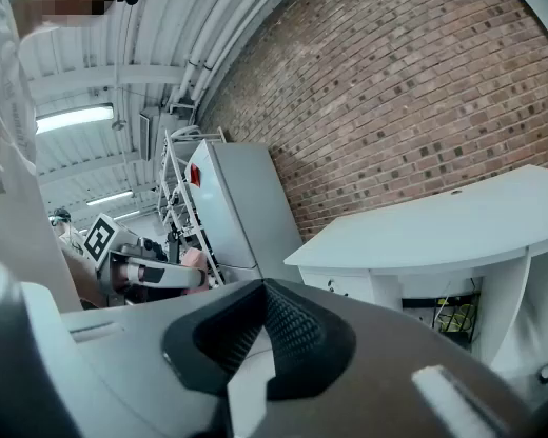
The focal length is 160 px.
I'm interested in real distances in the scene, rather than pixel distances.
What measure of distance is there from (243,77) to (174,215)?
6.055ft

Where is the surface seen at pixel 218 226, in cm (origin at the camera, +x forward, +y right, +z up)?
(107.1, -38.4, -5.9)

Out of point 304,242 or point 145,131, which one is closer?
point 304,242

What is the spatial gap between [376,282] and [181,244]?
2.136 metres

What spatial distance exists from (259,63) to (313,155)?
1011 mm

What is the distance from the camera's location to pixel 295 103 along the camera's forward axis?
1.007m

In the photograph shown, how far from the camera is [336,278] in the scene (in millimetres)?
617

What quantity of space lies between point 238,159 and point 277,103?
0.598 m

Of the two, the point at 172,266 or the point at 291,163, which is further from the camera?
the point at 291,163

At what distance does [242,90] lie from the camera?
127.3 centimetres

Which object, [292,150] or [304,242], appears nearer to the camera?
[292,150]

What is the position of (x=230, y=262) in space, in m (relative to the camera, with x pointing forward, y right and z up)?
(1.139, -0.320, -0.327)

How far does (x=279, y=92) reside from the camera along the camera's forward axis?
1.044 m

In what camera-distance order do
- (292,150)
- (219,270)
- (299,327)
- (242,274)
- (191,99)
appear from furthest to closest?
(191,99)
(219,270)
(292,150)
(242,274)
(299,327)

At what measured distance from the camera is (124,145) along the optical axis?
2015 mm

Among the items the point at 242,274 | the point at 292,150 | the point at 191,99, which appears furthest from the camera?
the point at 191,99

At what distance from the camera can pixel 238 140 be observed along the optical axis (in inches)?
61.28

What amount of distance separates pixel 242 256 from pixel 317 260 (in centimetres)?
52.8

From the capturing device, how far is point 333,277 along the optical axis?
24.70 inches

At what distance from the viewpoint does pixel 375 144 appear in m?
0.785

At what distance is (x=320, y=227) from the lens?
124.9 cm

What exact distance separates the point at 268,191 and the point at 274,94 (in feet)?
2.693

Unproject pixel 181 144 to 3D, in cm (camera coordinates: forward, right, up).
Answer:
(130.7, -89.9, 71.4)
